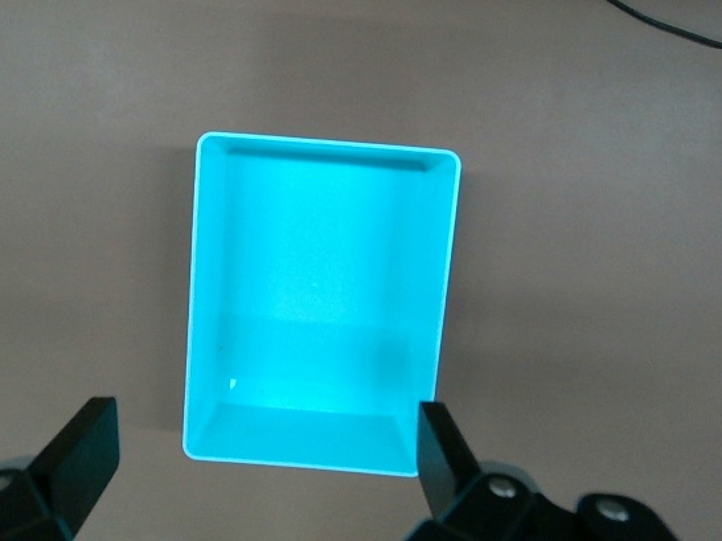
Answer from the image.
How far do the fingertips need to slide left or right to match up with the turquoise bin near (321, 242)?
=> 3.3 centimetres right
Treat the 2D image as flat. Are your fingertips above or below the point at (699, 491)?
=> above
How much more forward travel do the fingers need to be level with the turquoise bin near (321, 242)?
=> 41.7 centimetres
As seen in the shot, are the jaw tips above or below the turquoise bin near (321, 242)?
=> below
